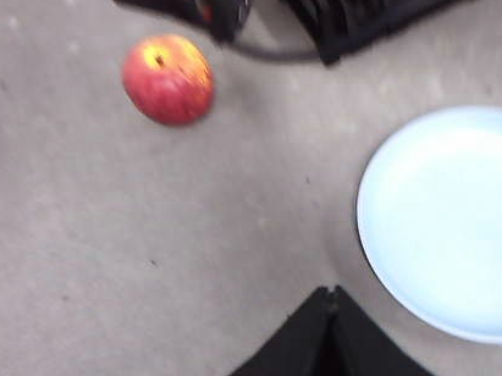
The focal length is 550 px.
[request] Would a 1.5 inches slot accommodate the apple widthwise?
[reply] no
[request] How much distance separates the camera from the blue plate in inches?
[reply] about 17.6 inches
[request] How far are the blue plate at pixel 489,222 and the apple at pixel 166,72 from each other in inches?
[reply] about 11.6 inches
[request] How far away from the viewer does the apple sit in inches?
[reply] about 18.5 inches
